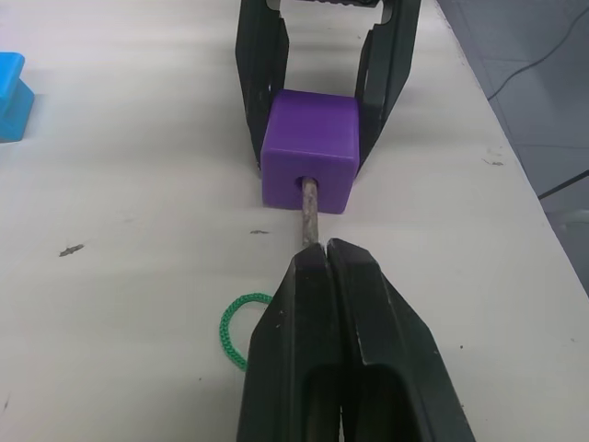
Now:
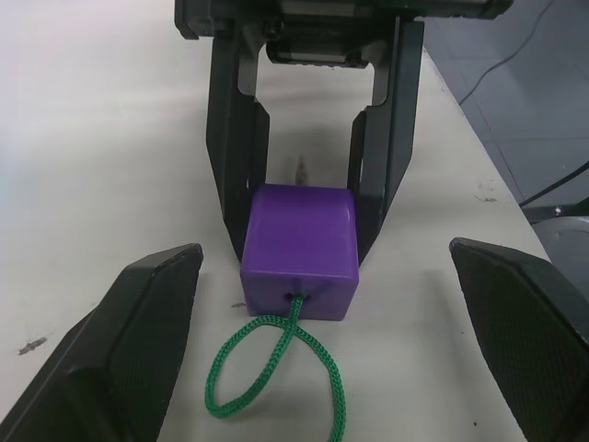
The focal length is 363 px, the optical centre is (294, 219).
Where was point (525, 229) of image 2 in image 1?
[527, 192]
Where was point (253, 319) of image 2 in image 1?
moved
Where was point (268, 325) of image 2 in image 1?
moved
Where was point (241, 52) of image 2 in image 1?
out of view
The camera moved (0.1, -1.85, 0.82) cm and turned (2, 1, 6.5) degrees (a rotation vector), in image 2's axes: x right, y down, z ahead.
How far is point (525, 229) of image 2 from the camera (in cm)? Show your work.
In image 1: (527, 192)
Lens distortion: small
Corrected for the turn = (527, 192) rotated by (-2, -1, -6.5) degrees = (514, 179)
Disparity in y = 179 − 229 = -50 px
Pixels from centre = 179 − 219 = -40 px
Depth = (focal length × move down − pixels from centre × move ahead) / disparity = (363 × (-1.85) − (-40) × 0.82) / (-50) = (-671.55 − (-32.8)) / (-50) = -638.75 / (-50) = 12.8 cm
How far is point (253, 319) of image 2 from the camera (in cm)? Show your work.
In image 1: it moved, so can't triangulate
Depth by eye ≈ 10.6 cm
